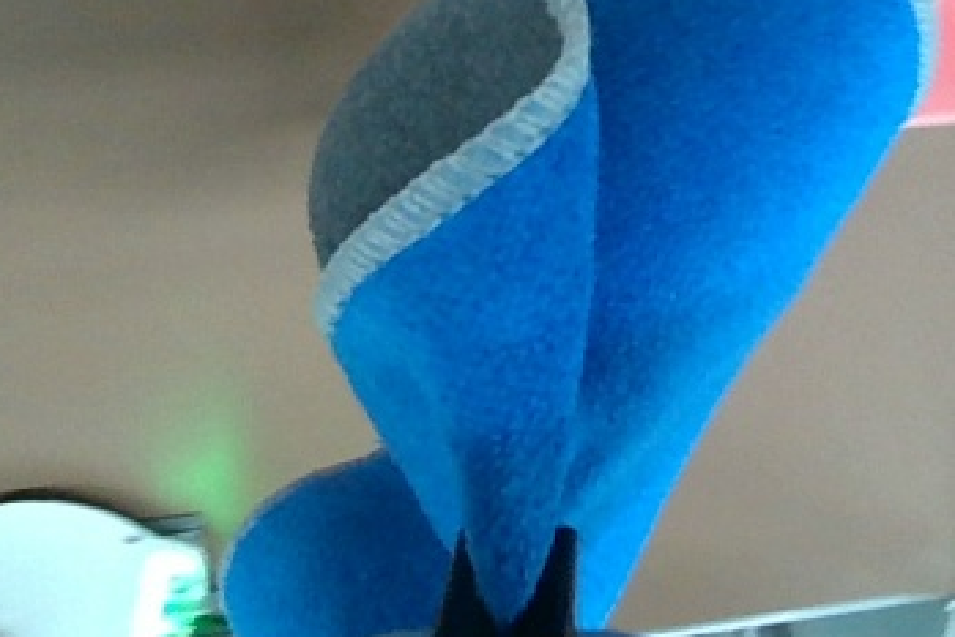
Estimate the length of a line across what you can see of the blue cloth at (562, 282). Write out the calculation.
Actual size ≈ 7.1 cm
Opposite edges: (323, 138), (728, 382)
Size in pixels = √((728 - 323)² + (382 - 138)²) = 473 px
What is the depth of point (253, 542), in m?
0.191
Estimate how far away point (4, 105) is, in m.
0.485
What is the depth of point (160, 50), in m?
0.479
